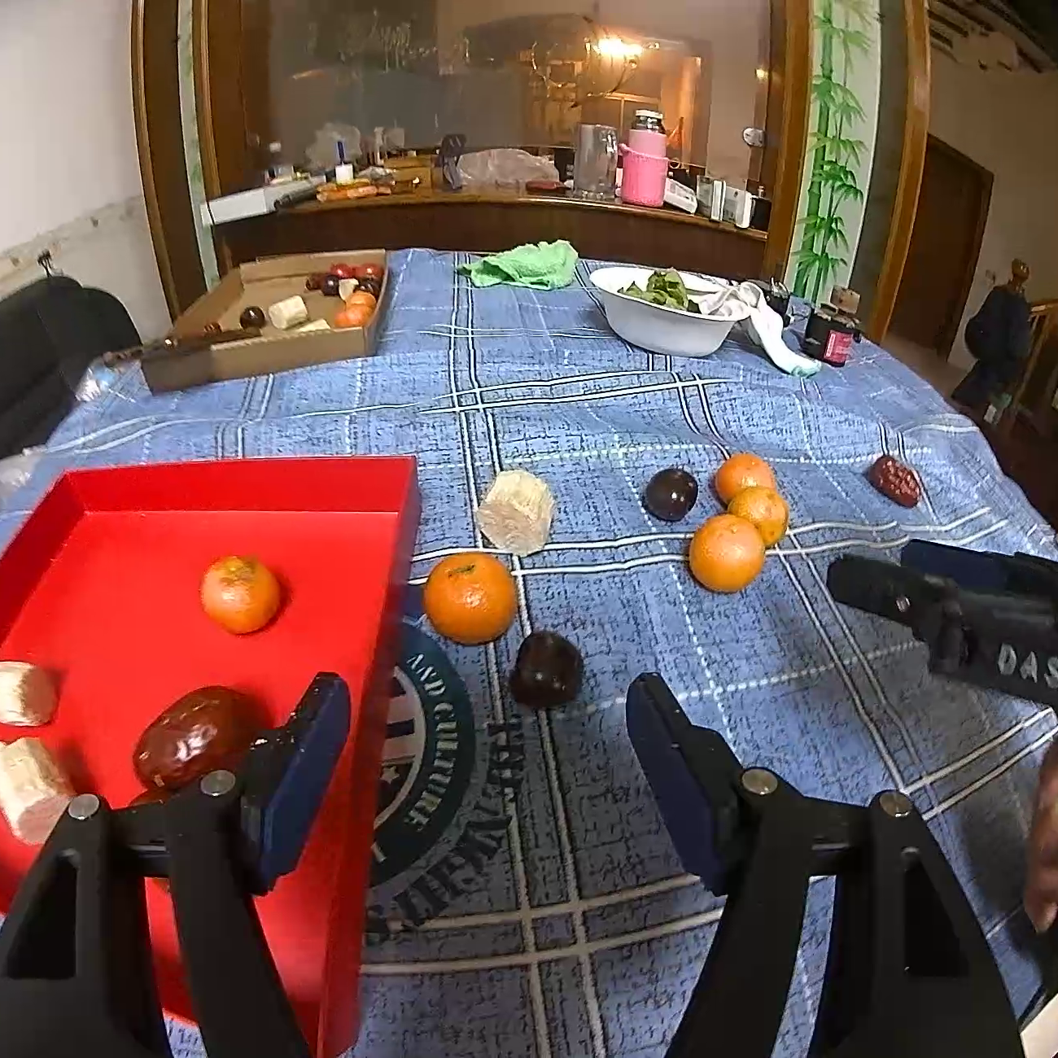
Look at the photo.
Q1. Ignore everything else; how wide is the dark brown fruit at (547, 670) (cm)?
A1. approx. 2.4 cm

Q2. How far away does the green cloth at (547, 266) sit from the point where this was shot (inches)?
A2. approx. 21.1 in

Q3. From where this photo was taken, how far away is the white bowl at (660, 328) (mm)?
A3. approx. 371 mm

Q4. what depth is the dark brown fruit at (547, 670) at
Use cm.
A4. approx. 16.7 cm

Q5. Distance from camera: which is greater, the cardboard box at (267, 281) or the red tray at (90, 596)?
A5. the cardboard box

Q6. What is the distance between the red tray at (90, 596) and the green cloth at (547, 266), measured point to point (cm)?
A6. approx. 57.1 cm

